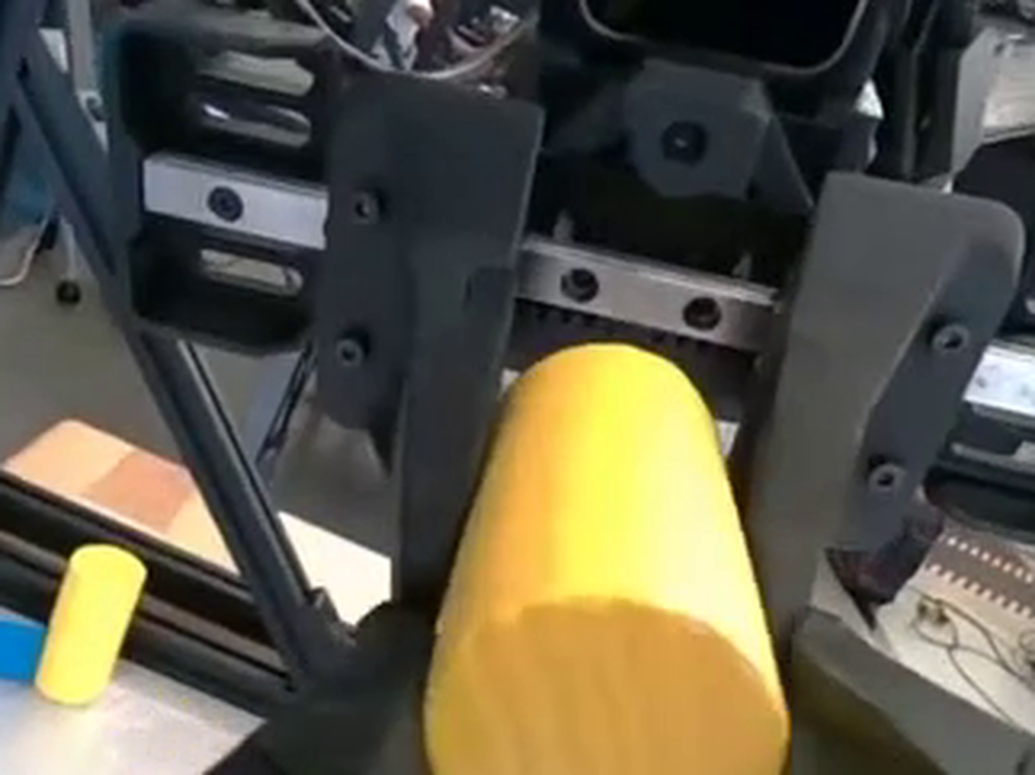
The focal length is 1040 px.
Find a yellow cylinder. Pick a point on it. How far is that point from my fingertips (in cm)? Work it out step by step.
Where the fingertips would meet: pixel (581, 665), depth ≈ 10.9 cm
Yellow cylinder: pixel (607, 718), depth ≈ 8.4 cm
Forward = object depth - fingertip depth = 8.4 - 10.9 = -2.5 cm
Right of the fingertips ≈ 0.0 cm
Down from the fingertips ≈ 0.0 cm
Distance = √(forward² + right² + down²) = √((-2.5)² + 0.0² + 0.0²) = 2.5 cm
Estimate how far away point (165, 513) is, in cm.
56.6
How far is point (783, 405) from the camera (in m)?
0.134
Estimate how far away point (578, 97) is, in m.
0.168
